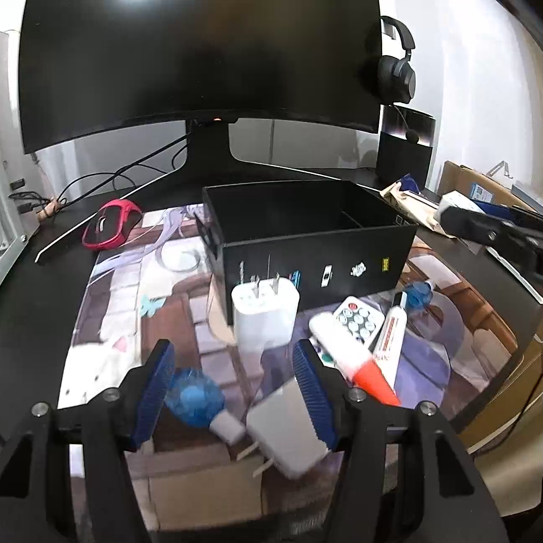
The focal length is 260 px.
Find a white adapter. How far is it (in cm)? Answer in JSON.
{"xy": [266, 306], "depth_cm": 15.8}
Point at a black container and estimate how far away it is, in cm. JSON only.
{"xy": [293, 223], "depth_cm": 28.9}
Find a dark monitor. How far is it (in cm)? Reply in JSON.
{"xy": [168, 63], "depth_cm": 24.7}
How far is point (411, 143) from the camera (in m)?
0.337
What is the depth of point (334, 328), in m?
0.159
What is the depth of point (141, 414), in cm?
6.9
